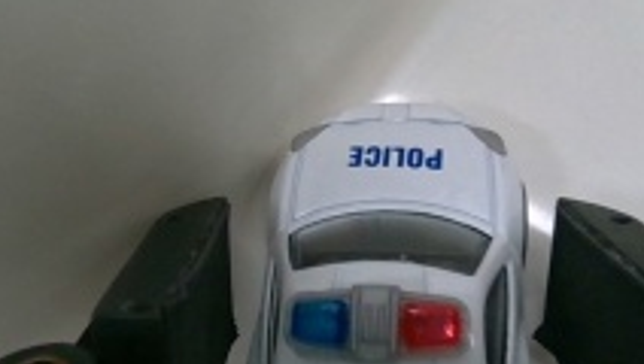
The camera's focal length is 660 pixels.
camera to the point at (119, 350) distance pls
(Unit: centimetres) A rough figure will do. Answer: 7
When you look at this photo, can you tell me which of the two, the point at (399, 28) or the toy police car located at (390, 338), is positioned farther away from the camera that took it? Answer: point at (399, 28)
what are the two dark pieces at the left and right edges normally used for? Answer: They're gripper fingers, used for grasping and holding objects.
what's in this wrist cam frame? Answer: A white toy police car with blue and red roof lights sits on a pale, smooth surface between two dark gripper fingers.
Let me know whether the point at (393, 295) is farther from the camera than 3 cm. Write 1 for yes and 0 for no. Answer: 1
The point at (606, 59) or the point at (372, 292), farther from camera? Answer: point at (606, 59)
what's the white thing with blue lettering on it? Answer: It's a toy police car.
